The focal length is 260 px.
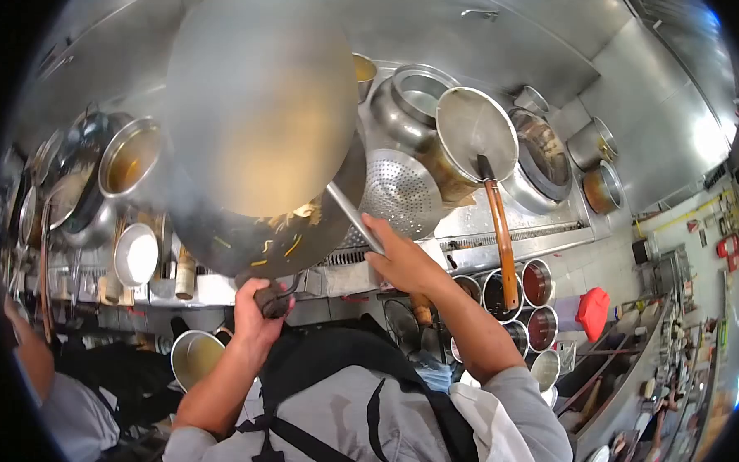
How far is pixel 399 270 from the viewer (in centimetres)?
35.6

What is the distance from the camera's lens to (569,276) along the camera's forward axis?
69.36 inches

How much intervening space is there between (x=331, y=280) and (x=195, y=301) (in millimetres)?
375

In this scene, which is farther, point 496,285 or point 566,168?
point 566,168

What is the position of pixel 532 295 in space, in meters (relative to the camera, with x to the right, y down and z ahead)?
(0.572, 0.231, 0.742)

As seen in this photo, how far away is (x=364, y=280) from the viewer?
2.093 feet

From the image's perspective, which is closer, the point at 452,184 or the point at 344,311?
the point at 452,184

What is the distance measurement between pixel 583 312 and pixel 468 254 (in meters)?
1.394

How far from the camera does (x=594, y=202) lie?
0.903 m

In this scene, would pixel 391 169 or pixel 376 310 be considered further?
pixel 376 310

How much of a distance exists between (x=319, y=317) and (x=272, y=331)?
100.0cm

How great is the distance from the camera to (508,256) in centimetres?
54.7

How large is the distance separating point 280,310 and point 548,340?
2.576 ft

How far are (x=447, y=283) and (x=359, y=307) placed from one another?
3.806 ft

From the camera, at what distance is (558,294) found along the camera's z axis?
1703mm

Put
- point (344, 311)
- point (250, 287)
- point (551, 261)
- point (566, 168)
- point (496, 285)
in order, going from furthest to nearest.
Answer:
point (551, 261) → point (344, 311) → point (566, 168) → point (496, 285) → point (250, 287)

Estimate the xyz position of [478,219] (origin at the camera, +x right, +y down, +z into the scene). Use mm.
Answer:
(388, -40, 850)

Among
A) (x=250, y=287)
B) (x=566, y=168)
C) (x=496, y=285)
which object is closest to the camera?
(x=250, y=287)

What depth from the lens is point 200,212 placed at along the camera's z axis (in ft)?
1.560

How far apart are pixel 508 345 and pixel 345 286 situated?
412 millimetres

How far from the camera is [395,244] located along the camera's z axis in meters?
0.369

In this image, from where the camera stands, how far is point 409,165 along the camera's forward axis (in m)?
0.752

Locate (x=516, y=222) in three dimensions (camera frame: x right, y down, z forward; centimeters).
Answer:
(58.3, -3.4, 89.0)
